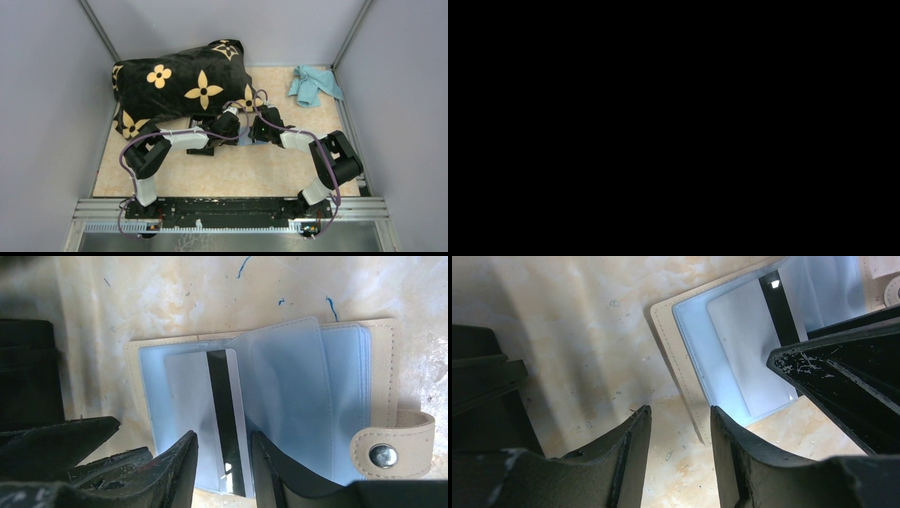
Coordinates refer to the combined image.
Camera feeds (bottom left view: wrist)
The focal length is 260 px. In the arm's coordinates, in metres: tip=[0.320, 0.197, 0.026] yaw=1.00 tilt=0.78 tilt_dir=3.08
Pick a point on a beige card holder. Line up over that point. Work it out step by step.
Beige card holder: at (384, 375)
Going straight down, the gripper lands at: (227, 433)
Error right in the picture ≈ 0.077 m
Error up in the picture ≈ 0.039 m
Picture right, in the arm's axes = (cos(yaw), sin(yaw)) = (cos(1.00), sin(1.00)) = (0.540, 0.841)
Picture up, in the arm's axes = (-sin(yaw), cos(yaw)) = (-0.841, 0.540)
Move = error right × picture right + error up × picture up = 0.077 × (0.540, 0.841) + 0.039 × (-0.841, 0.540) = (0.009, 0.086) m
Target = tip + move = (0.320, 0.197) + (0.009, 0.086) = (0.329, 0.283) m
Length of the move = √(0.009² + 0.086²) = 0.086 m
Already lined up (within 0.02 m)? 0.086 ≥ 0.02, so no
